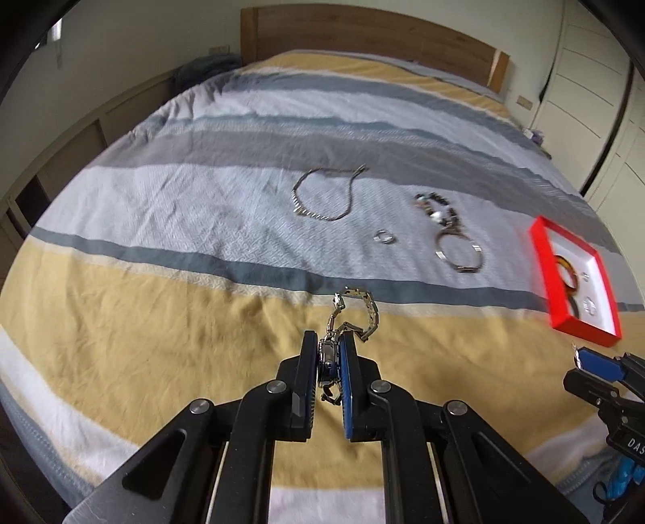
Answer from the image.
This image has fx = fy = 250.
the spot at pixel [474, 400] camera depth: 17.1cm
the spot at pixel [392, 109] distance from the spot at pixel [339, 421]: 75.1cm
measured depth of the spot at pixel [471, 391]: 17.6cm
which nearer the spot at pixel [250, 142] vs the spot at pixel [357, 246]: the spot at pixel [357, 246]
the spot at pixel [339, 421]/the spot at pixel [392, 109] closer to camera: the spot at pixel [339, 421]
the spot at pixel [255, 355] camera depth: 18.6cm
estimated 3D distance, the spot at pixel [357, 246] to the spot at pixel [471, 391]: 18.6cm
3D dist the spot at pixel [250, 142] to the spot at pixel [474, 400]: 49.7cm
